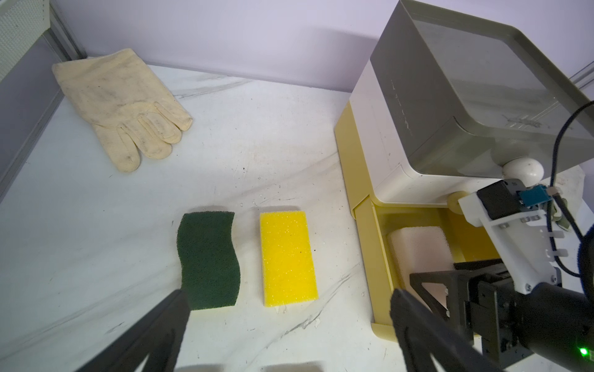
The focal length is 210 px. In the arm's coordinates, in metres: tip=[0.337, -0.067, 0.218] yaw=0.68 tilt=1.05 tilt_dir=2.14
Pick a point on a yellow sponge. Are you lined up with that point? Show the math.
Yellow sponge: at (288, 258)
Going straight down, the gripper lands at: (260, 316)
Offset right in the image ≈ 0.031 m
Offset up in the image ≈ 0.064 m
Image right, in the arm's axes = (cos(yaw), sin(yaw)) = (cos(0.68), sin(0.68)) = (0.778, 0.629)
Image up, in the arm's axes = (-sin(yaw), cos(yaw)) = (-0.629, 0.778)
Move = offset right × image right + offset up × image up = 0.031 × (0.778, 0.629) + 0.064 × (-0.629, 0.778) = (-0.016, 0.069) m
New position = tip + move = (0.337, -0.067) + (-0.016, 0.069) = (0.321, 0.002) m
Length of the move = √((-0.016)² + 0.069²) = 0.071 m
Lined up (within 0.02 m)? 0.071 ≥ 0.02, so no
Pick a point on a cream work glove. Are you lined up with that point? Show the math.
Cream work glove: at (125, 103)
Going straight down, the gripper lands at: (260, 316)
Offset right in the image ≈ -0.253 m
Offset up in the image ≈ 0.287 m
Image right, in the arm's axes = (cos(yaw), sin(yaw)) = (cos(0.68), sin(0.68)) = (0.778, 0.629)
Image up, in the arm's axes = (-sin(yaw), cos(yaw)) = (-0.629, 0.778)
Move = offset right × image right + offset up × image up = -0.253 × (0.778, 0.629) + 0.287 × (-0.629, 0.778) = (-0.377, 0.064) m
New position = tip + move = (0.337, -0.067) + (-0.377, 0.064) = (-0.040, -0.003) m
Length of the move = √((-0.377)² + 0.064²) = 0.382 m
Lined up (within 0.02 m)? 0.382 ≥ 0.02, so no
